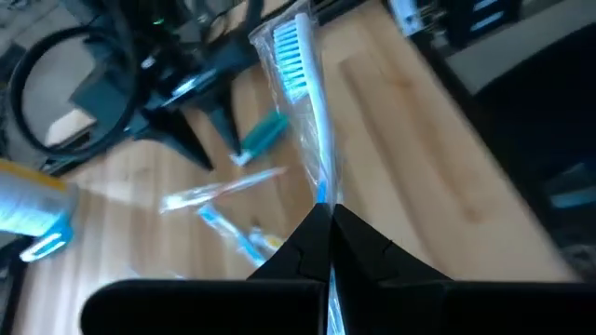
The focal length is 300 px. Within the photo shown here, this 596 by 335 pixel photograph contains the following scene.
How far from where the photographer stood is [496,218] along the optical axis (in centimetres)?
26.6

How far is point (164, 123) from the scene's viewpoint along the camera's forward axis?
27.8cm

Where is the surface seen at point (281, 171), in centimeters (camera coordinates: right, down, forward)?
(-2.3, 0.1, 38.1)

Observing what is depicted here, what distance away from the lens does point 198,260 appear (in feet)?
1.245

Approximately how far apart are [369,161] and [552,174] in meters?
0.164

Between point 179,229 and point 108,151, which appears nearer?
point 179,229

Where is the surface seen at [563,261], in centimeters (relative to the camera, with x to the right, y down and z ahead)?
(20.7, 7.1, 23.4)

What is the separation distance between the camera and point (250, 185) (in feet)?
1.284

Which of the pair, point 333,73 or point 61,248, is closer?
point 333,73

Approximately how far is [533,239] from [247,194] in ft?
0.978

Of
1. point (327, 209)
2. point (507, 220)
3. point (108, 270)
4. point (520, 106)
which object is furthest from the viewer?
point (108, 270)

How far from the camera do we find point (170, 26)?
248mm

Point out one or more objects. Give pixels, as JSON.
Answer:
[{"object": "blue toothbrush", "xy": [311, 78]}]

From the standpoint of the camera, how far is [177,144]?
29.3cm

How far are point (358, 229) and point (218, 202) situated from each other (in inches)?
13.54

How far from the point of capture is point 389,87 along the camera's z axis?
36.6 centimetres

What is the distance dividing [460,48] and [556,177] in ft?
0.578

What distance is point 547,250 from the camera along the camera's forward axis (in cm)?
24.1
